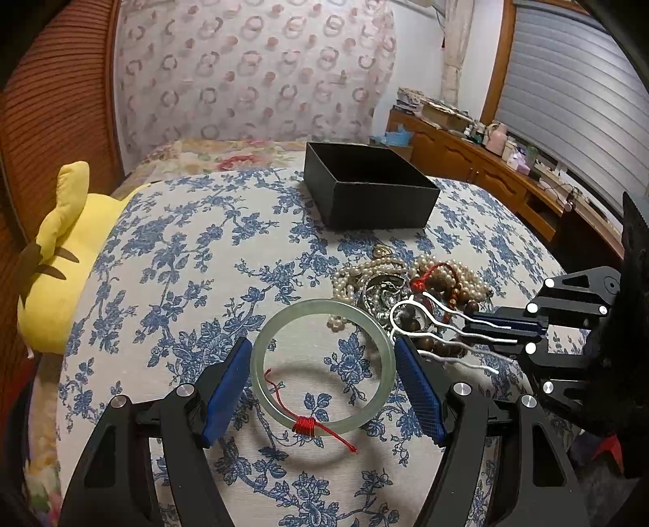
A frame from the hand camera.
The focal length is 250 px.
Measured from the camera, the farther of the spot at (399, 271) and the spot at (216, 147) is the spot at (216, 147).
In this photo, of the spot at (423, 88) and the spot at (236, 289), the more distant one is the spot at (423, 88).
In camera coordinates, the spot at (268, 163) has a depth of 1.054 metres.
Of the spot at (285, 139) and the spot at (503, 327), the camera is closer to the spot at (503, 327).
